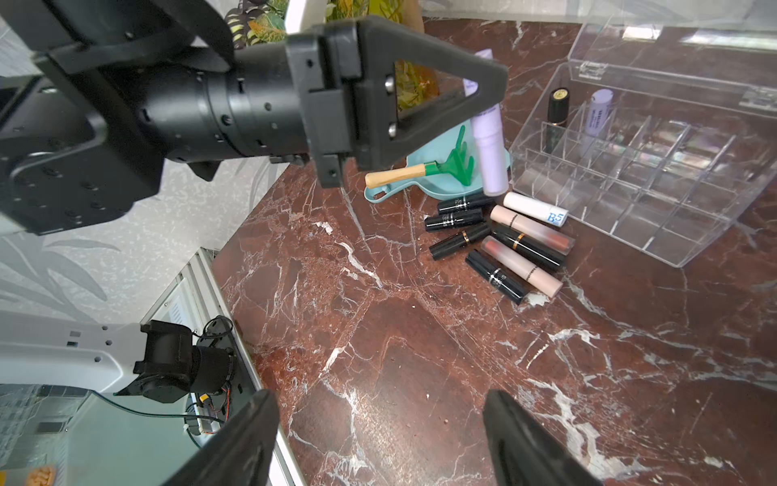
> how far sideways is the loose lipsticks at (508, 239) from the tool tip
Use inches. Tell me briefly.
Looks like 5.9 inches to the right.
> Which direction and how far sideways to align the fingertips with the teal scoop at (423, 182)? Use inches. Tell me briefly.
2.5 inches to the right, more or less.
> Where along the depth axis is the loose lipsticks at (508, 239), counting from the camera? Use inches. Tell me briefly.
Close to 12.7 inches.
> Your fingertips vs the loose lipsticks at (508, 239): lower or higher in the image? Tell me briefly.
The fingertips are lower in the image.
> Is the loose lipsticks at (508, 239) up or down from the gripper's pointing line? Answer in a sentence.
Shift down.
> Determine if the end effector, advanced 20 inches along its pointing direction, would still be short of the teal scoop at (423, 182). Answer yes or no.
No
